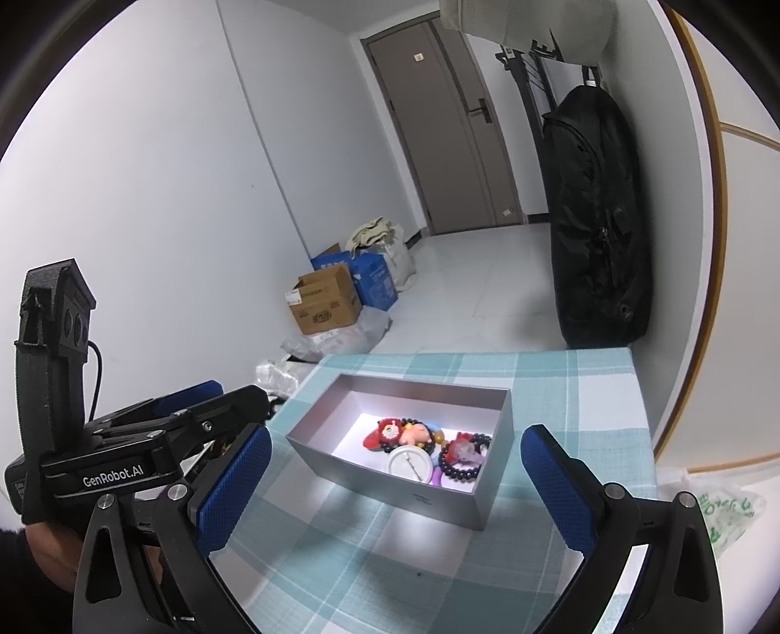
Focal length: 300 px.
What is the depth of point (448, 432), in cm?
28.2
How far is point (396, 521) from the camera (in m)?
0.218
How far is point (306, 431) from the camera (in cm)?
27.8
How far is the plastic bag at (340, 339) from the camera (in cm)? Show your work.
Real span ~ 44.4 cm
Opposite edges: (297, 357), (389, 320)
Span in pixels = sqrt((389 - 297)**2 + (357 - 320)**2) = 99 px
Depth = focal length * real span / span in pixels = 300 * 44.4 / 99 = 134.5 cm
